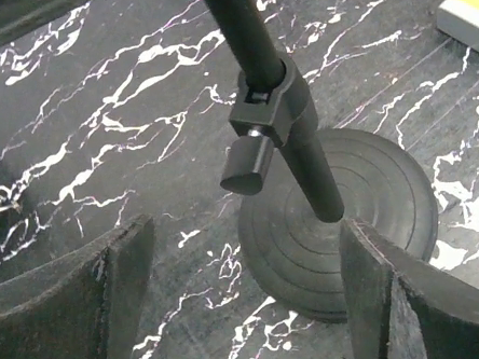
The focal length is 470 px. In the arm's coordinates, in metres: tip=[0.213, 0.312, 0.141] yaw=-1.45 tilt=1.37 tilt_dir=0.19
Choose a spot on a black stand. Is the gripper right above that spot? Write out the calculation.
Black stand: pixel (367, 170)
Spot straight below the gripper: (316, 301)
Gap right in the picture ≈ 0.034 m
Gap up in the picture ≈ 0.075 m
Picture right, in the arm's axes = (cos(yaw), sin(yaw)) = (cos(-1.45), sin(-1.45)) = (0.121, -0.993)
Picture up, in the arm's axes = (-sin(yaw), cos(yaw)) = (0.993, 0.121)
Move = gap right * picture right + gap up * picture up = 0.034 * (0.121, -0.993) + 0.075 * (0.993, 0.121) = (0.079, -0.025) m
Goal = tip + move = (0.213, 0.312) + (0.079, -0.025) = (0.292, 0.287) m
Length of the move = sqrt(0.079^2 + (-0.025)^2) = 0.083 m
Lined up (within 0.02 m)? 0.083 >= 0.02, so no
